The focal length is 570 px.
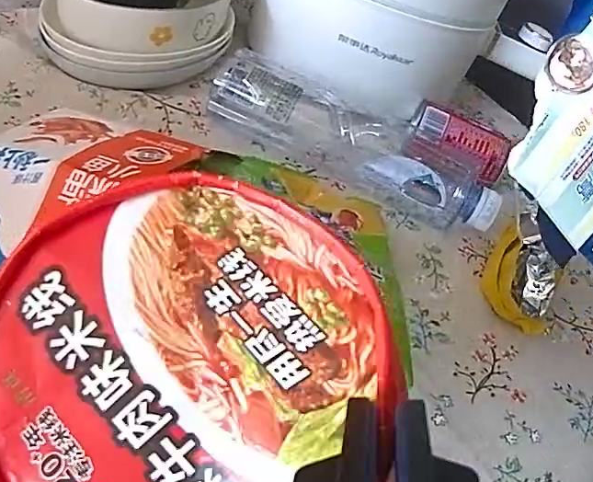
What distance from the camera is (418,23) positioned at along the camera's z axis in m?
0.42

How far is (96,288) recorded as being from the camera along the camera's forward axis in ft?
0.51

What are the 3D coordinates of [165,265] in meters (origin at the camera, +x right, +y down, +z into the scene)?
(-0.036, 0.006, 0.154)

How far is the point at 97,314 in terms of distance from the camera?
0.498 feet

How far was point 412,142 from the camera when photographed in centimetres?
40.1

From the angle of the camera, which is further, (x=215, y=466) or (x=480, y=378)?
(x=480, y=378)

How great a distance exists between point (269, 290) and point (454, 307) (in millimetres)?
249

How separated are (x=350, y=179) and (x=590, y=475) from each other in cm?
26.9

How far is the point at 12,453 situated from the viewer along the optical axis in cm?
14.0

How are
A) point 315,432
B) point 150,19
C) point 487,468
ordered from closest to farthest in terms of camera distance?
point 315,432 < point 487,468 < point 150,19

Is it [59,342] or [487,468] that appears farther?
[487,468]

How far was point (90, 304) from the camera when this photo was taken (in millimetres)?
153

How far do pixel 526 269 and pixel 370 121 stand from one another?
0.15 metres

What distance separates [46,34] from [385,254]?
31.8 cm

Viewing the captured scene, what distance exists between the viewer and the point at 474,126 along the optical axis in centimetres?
45.3

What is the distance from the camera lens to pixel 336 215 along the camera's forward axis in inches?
15.23

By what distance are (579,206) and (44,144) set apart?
28.5cm

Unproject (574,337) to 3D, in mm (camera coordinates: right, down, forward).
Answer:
(203, 70, 375)

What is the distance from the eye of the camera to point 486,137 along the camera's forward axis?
449 mm

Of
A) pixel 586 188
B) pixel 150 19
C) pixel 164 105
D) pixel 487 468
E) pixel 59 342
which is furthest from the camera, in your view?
pixel 164 105

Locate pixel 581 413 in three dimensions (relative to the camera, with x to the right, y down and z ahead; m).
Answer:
(0.185, 0.113, 0.325)

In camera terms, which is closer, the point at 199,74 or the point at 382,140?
the point at 382,140

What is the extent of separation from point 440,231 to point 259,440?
32.0cm
